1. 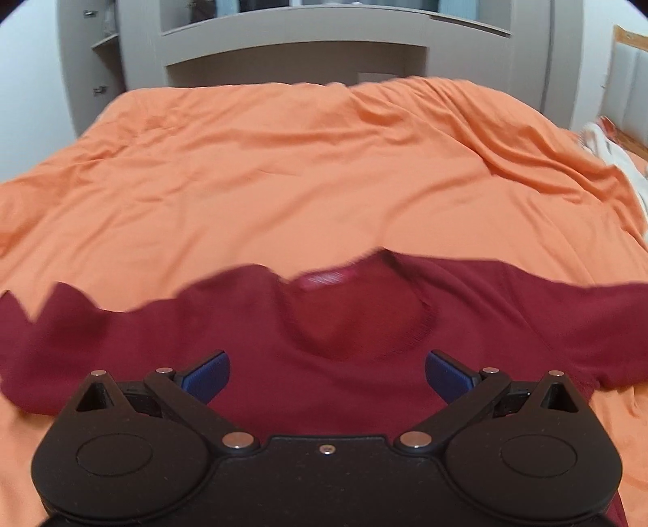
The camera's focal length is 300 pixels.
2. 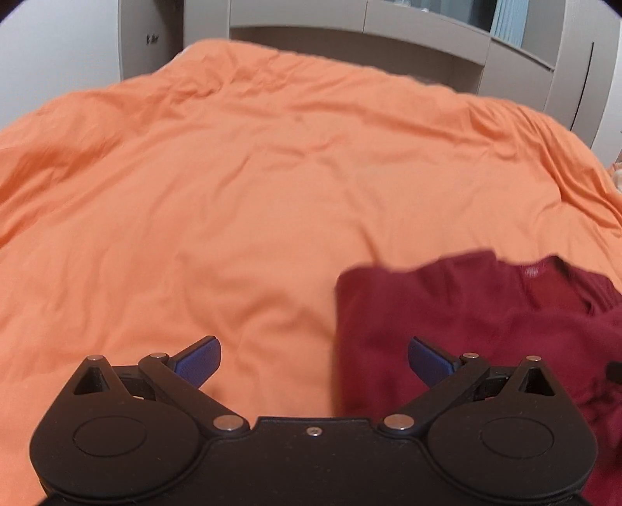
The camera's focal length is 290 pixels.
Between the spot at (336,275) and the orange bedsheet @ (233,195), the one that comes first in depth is the spot at (336,275).
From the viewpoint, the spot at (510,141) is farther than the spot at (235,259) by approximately 12 inches.
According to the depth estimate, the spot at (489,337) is 8 inches from the camera.
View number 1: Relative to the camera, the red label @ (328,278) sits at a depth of 12 inches.
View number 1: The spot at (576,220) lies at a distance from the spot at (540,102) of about 59 inches.
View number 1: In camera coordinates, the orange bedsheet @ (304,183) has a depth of 18 inches.
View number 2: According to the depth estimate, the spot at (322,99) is 25 inches from the camera.
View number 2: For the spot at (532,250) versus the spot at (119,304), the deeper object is the spot at (532,250).
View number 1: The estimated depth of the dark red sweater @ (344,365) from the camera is 9 inches.
